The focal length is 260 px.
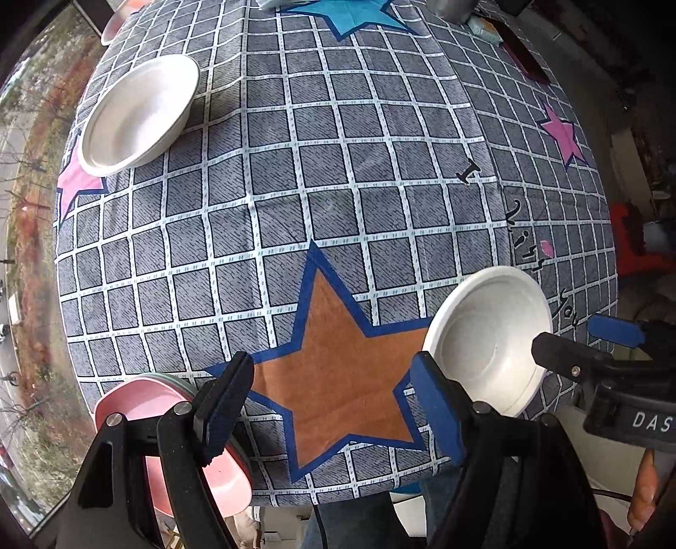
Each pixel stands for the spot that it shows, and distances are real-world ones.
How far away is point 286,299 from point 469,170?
20.9cm

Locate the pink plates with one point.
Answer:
(140, 401)

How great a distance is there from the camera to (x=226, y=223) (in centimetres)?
19.3

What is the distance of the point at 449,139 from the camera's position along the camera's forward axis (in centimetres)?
20.8

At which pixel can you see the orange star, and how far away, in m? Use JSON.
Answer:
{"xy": [342, 380], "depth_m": 0.207}

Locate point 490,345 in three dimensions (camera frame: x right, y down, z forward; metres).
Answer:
(0.147, 0.053, 0.211)

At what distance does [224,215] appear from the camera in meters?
0.193

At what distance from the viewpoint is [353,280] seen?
8.06 inches

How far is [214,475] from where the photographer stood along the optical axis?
19.3cm

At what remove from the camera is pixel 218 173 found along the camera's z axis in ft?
0.625

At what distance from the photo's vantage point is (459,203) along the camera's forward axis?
211 mm

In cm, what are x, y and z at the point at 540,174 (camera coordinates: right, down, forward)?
(25.1, -14.0, 22.1)

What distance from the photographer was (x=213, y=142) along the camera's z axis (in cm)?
18.8

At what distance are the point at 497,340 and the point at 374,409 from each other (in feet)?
0.436

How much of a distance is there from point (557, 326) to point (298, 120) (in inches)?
14.18

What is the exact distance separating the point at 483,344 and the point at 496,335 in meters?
0.017
